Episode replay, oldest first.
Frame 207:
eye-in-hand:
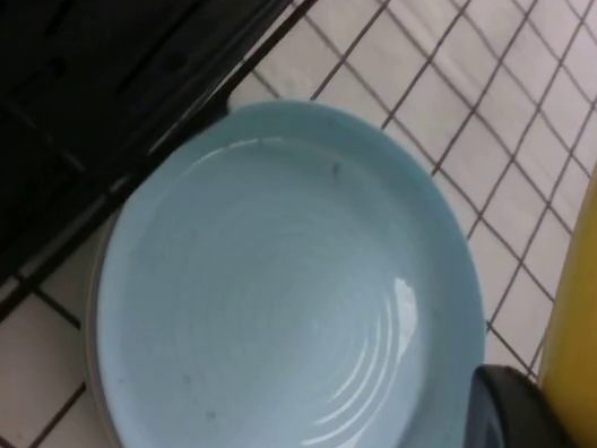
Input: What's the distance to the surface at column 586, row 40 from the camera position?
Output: 0.606 meters
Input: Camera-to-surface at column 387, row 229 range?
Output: 0.383 meters
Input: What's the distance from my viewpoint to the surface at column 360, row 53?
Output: 0.433 meters
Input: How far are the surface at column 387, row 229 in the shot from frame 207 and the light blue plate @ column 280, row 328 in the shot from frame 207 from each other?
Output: 0.088 meters
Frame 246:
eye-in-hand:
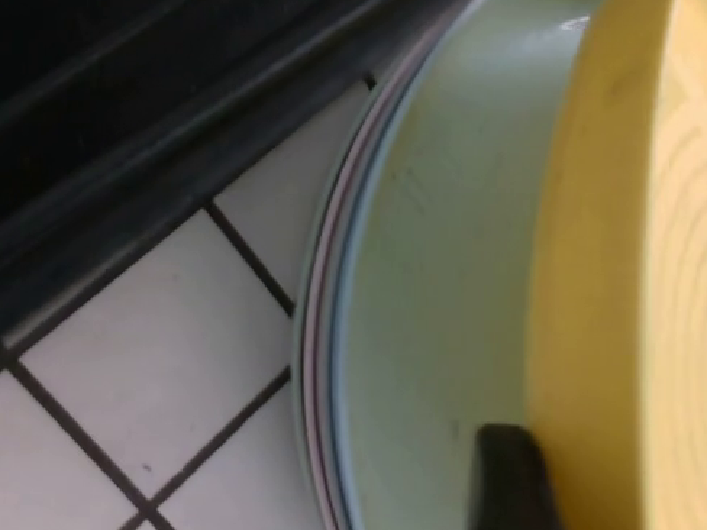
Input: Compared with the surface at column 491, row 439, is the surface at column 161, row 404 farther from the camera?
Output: yes
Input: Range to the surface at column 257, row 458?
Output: 0.231 meters
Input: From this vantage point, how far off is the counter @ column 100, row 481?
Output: 0.209 meters
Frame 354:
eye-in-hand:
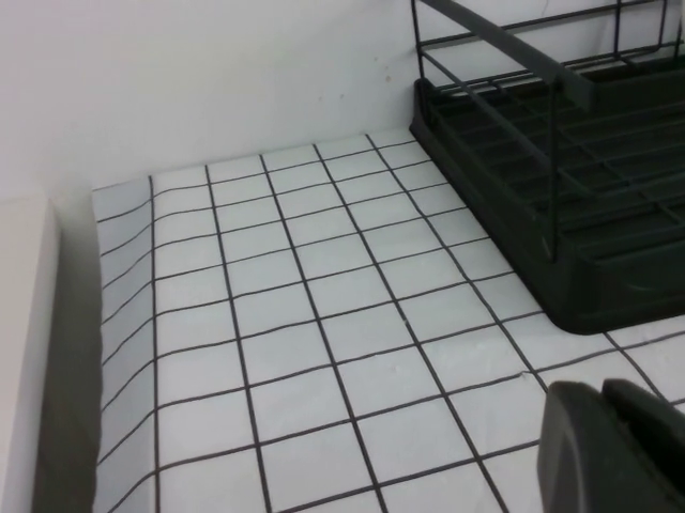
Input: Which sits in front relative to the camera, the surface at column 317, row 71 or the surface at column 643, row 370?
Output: the surface at column 643, row 370
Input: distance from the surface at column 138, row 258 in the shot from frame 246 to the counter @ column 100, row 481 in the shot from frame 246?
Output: 0.054 meters
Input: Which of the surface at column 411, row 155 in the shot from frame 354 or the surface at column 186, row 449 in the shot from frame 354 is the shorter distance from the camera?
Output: the surface at column 186, row 449 in the shot from frame 354
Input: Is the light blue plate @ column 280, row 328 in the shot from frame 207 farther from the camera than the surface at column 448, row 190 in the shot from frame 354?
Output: no
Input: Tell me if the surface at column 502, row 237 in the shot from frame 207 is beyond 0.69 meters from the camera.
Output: no
